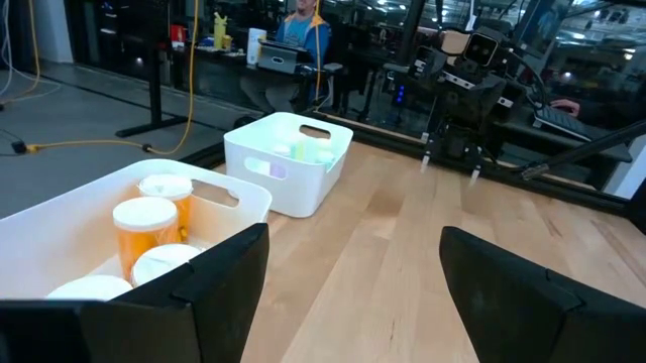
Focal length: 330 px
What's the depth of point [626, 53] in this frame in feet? 9.1 ft
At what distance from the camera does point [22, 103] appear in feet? 8.7 ft
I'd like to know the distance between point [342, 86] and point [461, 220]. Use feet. 9.0 ft
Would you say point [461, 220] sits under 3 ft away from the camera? Yes
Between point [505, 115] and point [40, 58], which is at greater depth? Point [40, 58]
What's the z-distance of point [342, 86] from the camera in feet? 10.1 ft
